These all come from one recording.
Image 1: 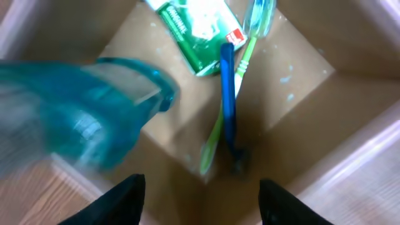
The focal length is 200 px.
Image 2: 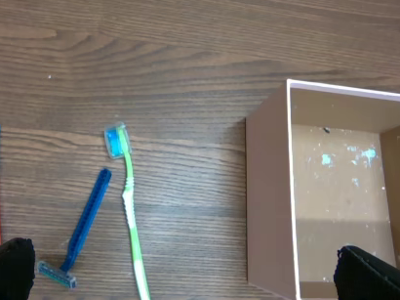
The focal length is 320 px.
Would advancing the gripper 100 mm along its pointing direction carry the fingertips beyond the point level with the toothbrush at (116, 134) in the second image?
No.
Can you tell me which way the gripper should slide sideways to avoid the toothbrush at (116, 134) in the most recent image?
right
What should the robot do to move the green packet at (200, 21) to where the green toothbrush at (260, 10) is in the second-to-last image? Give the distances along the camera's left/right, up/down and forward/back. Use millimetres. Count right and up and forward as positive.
[53, 18, 17]
